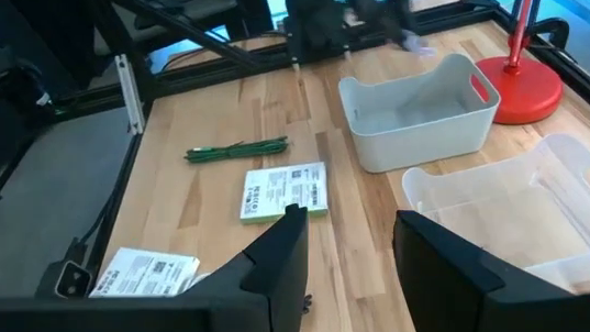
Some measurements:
Q1. What's the distance to point [191, 152] from the camera position (inches)? Answer in a sentence.
A1. I'd estimate 23.6 inches.

Q2. From where this photo was taken, how far away is point [445, 313] (inches)? Tell me briefly.
A2. Roughly 2.7 inches from the viewpoint.

Q3. What is the distance between point [489, 136] and point [266, 91], measured point to point (inches)? Tell me briefly.
A3. Just about 16.0 inches.

Q4. Estimate the real-world distance between point [364, 268] and point [197, 235]. In inches, please. Tell me briefly.
A4. Straight line: 9.0 inches.

Q5. Which is closer to the camera if you compare point [266, 91] and point [197, 235]? Answer in a sentence.
A5. That would be point [197, 235].

Q6. What distance is point [364, 268] from the camera at (inches)? Tell me briefly.
A6. Around 15.9 inches.

Q7. Checking: how far is point [513, 159] from my camera right now (inches)? Tell me briefly.
A7. Looks like 16.1 inches.

Q8. Check whether the distance from the camera to point [489, 136] exceeds 10 inches.
A8. yes

